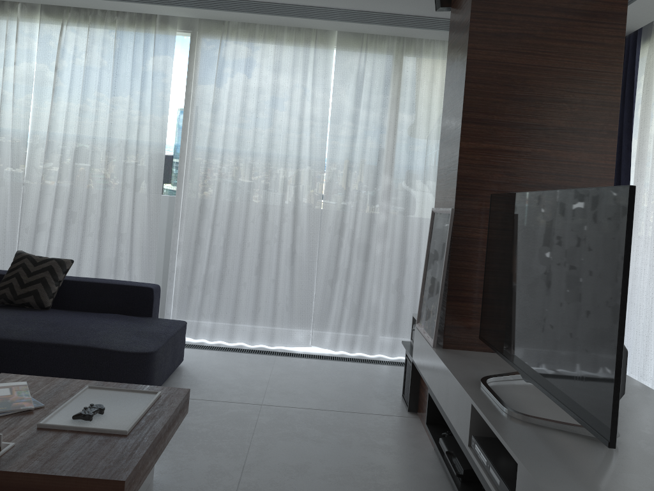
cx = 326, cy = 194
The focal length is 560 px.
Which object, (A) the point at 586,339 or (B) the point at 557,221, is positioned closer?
(A) the point at 586,339

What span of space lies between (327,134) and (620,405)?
291 centimetres

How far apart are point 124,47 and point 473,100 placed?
3021 millimetres

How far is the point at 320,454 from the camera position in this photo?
8.67ft

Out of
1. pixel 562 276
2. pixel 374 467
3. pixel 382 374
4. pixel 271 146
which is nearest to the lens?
pixel 562 276

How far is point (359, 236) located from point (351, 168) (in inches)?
21.7

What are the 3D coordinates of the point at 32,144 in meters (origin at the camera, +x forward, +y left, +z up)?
(4.53, 2.37, 0.41)

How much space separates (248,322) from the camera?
450 centimetres

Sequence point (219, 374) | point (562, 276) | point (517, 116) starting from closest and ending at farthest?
1. point (562, 276)
2. point (517, 116)
3. point (219, 374)

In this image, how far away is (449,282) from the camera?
2.82 m

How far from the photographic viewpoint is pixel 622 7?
2860mm

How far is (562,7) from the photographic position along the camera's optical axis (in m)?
2.86

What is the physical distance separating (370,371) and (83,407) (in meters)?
2.44

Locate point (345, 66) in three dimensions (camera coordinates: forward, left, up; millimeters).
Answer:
(4526, -146, 1033)

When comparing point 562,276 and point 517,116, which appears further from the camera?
point 517,116

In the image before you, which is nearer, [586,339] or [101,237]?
[586,339]

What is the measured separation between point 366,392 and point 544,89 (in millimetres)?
2117

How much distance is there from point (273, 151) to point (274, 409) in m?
2.04

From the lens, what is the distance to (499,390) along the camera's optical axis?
87.1 inches

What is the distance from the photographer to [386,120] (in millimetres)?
4506

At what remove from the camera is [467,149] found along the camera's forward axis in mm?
2839

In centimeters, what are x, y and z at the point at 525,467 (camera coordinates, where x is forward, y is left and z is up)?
(153, -54, -74)

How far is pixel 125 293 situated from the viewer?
388 centimetres
